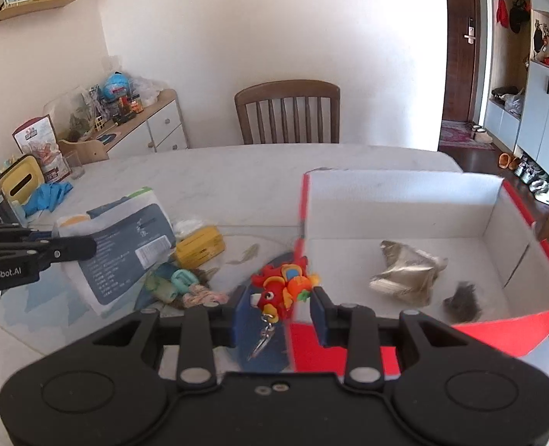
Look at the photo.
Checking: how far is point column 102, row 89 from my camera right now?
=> 110cm
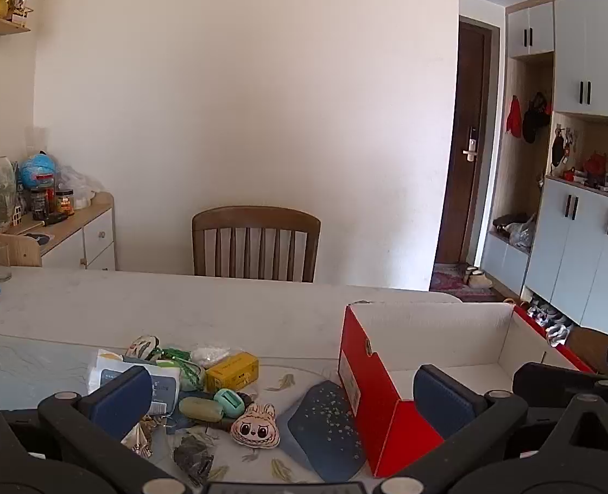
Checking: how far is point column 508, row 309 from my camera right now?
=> 57cm
